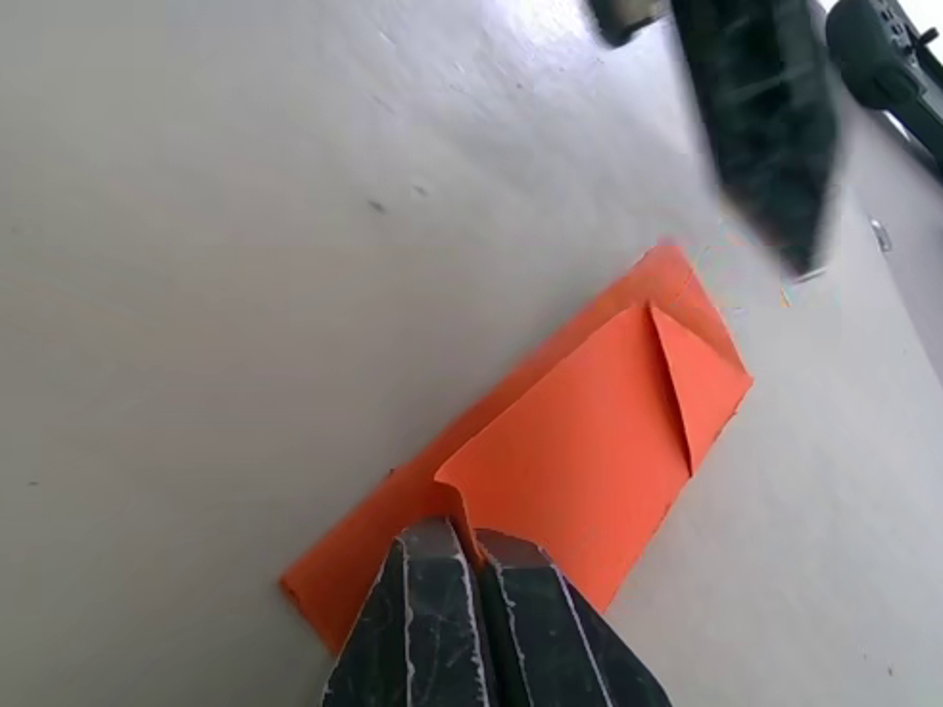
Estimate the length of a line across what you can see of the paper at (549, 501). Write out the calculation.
Actual size: about 3.9 cm
Endpoints: (469, 408), (620, 584)
Size in pixels = sqrt((620 - 469)^2 + (584 - 408)^2) = 232 px
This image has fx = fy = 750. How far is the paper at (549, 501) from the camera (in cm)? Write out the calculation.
Depth = focal length * actual size / size in pixels = 750 * 3.9 / 232 = 12.6 cm
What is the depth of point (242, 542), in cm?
9.7
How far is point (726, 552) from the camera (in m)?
0.157
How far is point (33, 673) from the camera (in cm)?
7.8
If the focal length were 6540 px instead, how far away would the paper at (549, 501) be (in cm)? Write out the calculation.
Depth = focal length * actual size / size in pixels = 6540 * 3.9 / 232 = 109.9 cm
